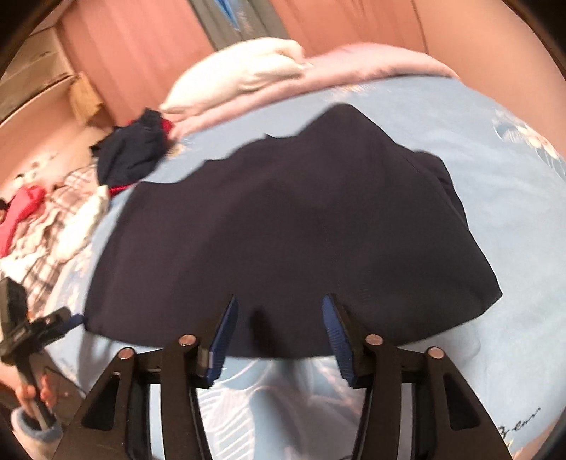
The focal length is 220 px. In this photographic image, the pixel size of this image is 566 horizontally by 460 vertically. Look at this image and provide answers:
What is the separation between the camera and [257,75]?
2.005 feet

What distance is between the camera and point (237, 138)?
0.572 meters

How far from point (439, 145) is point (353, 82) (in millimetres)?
494

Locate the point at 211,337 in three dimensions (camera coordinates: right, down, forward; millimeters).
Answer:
(-30, 41, 83)

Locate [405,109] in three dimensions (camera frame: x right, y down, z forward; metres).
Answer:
(0.293, -0.310, 0.395)

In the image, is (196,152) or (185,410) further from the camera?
(196,152)

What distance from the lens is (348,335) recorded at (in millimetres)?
83

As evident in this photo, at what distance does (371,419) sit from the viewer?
4.2cm

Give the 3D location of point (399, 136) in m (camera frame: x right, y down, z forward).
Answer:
(0.216, -0.192, 0.334)

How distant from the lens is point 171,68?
1017 mm

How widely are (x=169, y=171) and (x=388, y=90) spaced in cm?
73.7

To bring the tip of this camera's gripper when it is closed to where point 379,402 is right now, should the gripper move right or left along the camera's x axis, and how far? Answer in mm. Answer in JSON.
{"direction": "right", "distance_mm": 28}

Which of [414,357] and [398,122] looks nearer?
[414,357]

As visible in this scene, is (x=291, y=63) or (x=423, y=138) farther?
(x=291, y=63)

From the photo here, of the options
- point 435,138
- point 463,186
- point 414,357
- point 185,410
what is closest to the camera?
point 185,410

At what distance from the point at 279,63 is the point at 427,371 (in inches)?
32.89

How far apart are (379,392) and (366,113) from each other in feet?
1.782

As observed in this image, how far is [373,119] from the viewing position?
404 mm

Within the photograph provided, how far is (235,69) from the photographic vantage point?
611 mm

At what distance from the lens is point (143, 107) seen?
1.197 m

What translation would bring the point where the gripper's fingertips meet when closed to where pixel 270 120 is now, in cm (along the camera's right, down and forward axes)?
(-3.7, -39.5, 46.0)

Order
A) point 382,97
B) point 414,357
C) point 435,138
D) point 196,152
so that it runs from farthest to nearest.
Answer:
point 196,152 > point 382,97 > point 435,138 > point 414,357

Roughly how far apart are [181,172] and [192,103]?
370 mm

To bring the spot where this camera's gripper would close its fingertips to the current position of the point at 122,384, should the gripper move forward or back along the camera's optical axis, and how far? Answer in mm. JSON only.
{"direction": "back", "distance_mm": 81}

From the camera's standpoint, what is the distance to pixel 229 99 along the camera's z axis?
69.6 centimetres

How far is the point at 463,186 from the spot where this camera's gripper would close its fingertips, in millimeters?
292

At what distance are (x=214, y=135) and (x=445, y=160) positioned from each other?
69.7 centimetres
